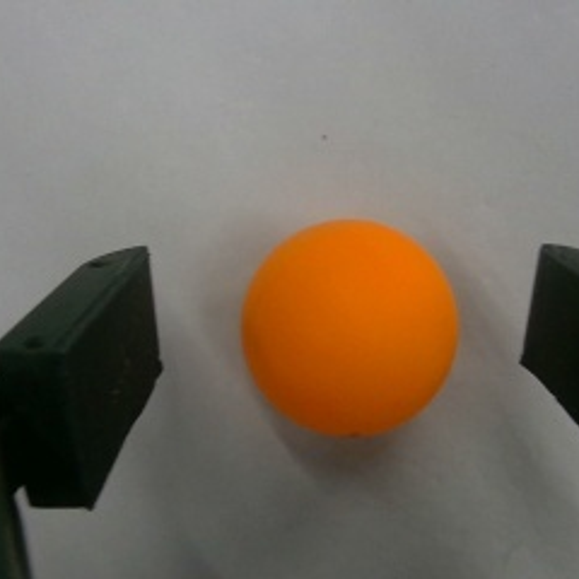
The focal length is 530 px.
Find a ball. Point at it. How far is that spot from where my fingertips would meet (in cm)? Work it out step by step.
Where the fingertips would meet: pixel (346, 329), depth ≈ 11.2 cm
Ball: pixel (351, 326), depth ≈ 8.7 cm
Forward = object depth − fingertip depth = 8.7 − 11.2 = -2.5 cm
Right of the fingertips ≈ -0.1 cm
Down from the fingertips ≈ -0.2 cm
Straight-line distance = √(forward² + right² + down²) = √((-2.5)² + (-0.1)² + (-0.2)²) = 2.5 cm
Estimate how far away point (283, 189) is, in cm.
12.1
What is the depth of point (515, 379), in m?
0.118
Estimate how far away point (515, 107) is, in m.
0.122
